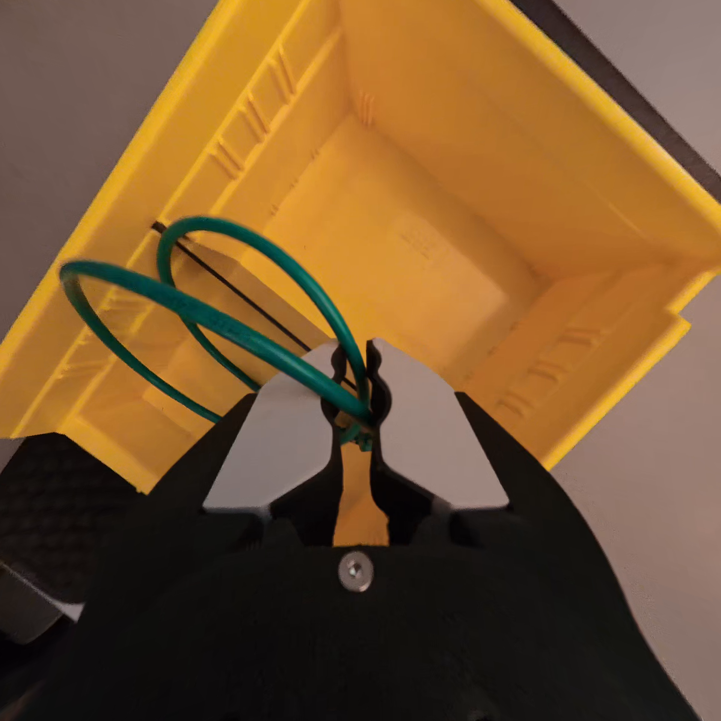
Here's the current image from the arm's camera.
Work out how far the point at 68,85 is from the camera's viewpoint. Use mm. The depth is 209 mm.
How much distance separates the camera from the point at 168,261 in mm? Maybe 141 mm.
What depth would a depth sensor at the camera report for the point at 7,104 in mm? I'd say 212 mm.
